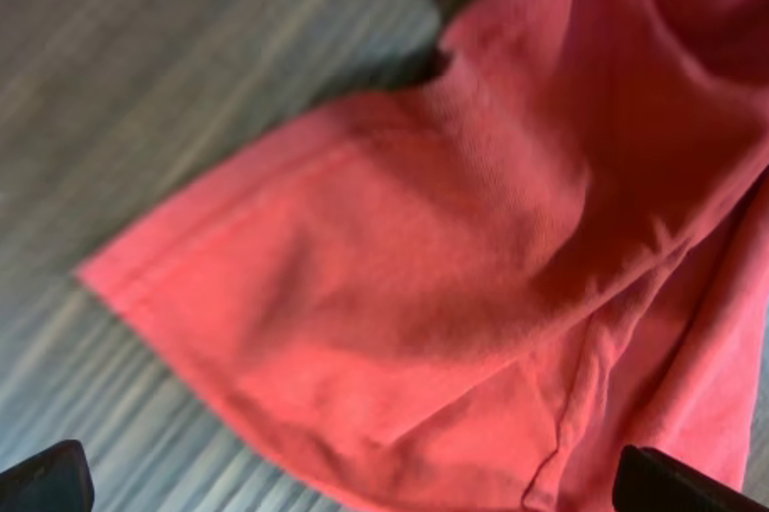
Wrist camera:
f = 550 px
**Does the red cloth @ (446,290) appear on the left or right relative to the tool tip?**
right

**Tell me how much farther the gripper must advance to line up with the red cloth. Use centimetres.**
7.3 centimeters

